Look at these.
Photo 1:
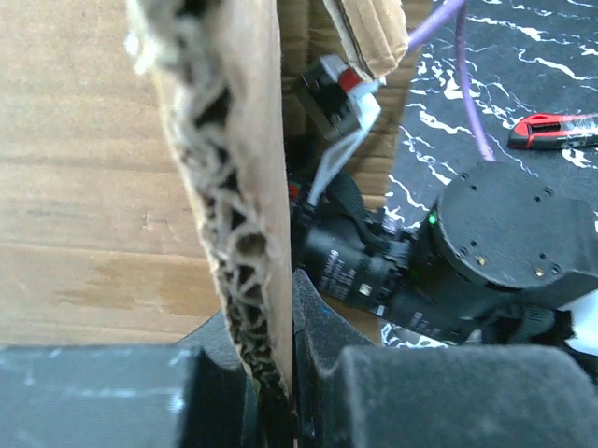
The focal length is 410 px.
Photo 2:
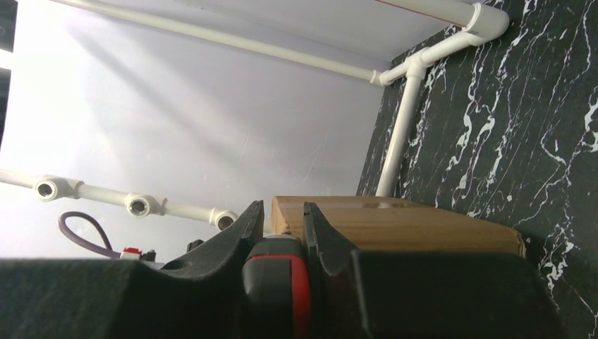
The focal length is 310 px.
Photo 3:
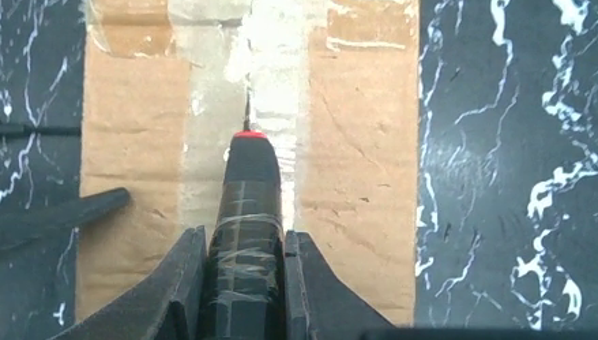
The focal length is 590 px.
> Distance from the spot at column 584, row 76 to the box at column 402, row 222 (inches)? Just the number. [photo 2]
8
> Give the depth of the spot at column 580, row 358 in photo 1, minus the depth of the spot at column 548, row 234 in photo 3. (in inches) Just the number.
-9
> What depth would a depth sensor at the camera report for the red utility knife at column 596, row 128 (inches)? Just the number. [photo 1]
16
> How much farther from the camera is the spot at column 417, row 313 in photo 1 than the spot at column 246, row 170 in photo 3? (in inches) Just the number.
2
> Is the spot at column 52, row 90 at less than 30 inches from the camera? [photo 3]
Yep
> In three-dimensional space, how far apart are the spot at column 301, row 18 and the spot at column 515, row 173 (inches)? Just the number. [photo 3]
11
